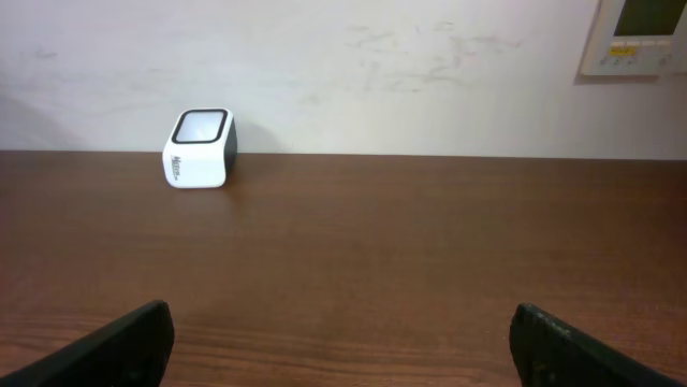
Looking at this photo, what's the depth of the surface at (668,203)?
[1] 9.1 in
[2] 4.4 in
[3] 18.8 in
3
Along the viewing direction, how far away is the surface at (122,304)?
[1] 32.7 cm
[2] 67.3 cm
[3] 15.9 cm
1
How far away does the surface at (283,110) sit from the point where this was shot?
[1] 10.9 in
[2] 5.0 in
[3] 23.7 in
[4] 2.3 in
3
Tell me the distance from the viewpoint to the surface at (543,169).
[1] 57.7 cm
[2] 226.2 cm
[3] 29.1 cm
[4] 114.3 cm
1
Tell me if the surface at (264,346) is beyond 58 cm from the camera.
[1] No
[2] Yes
1
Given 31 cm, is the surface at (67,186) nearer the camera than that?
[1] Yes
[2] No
2
